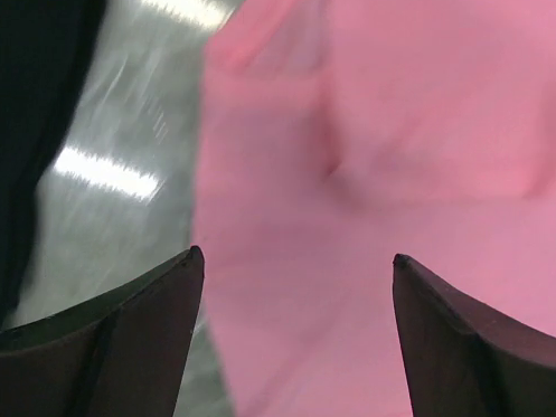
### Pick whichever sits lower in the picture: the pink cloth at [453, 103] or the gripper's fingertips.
In the picture, the gripper's fingertips appear lower than the pink cloth at [453, 103].

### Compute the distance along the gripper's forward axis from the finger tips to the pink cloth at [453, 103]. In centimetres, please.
Around 14.8 cm to go.

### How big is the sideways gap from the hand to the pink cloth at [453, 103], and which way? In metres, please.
I'd say 0.092 m right.

